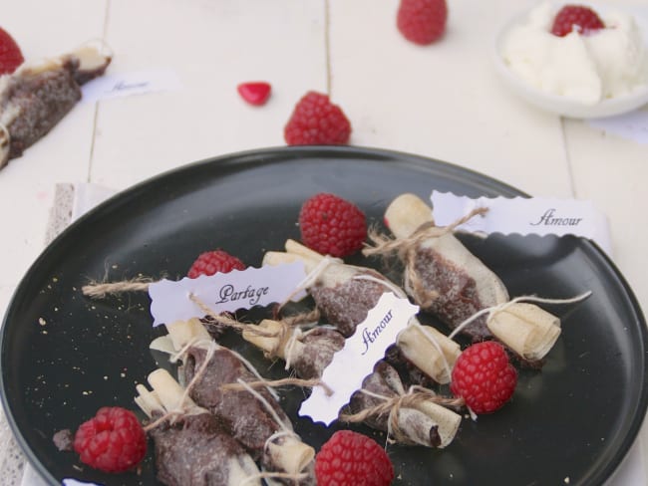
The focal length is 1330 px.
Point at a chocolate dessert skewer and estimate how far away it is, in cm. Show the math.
Pixel: (374, 392)
Edge pixels: (244, 331), (452, 438)
Size in the image = sqrt((452 - 244)**2 + (438 - 331)**2) = 234 px
Physical size ~ 6.6 cm
Depth = focal length * physical size / size in the image = 1330 * 6.6 / 234 = 37.5 cm
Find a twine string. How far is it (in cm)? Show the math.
Pixel: (396, 407)
Edge pixels: (341, 420), (462, 398)
Size in the image = sqrt((462 - 341)**2 + (420 - 398)**2) = 123 px
Physical size ~ 3.4 cm
Depth = focal length * physical size / size in the image = 1330 * 3.4 / 123 = 36.8 cm
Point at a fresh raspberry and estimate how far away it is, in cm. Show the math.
Pixel: (111, 440)
Edge pixels: (74, 444), (146, 436)
Size in the image = sqrt((146 - 74)**2 + (444 - 436)**2) = 72 px
Physical size ~ 1.9 cm
Depth = focal length * physical size / size in the image = 1330 * 1.9 / 72 = 35.1 cm
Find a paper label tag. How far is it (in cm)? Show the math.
Pixel: (525, 217)
Edge pixels: (434, 207), (607, 225)
Size in the image = sqrt((607 - 434)**2 + (225 - 207)**2) = 174 px
Physical size ~ 5.5 cm
Depth = focal length * physical size / size in the image = 1330 * 5.5 / 174 = 42.0 cm
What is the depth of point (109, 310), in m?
0.406
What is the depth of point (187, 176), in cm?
44.2
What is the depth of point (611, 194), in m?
0.488
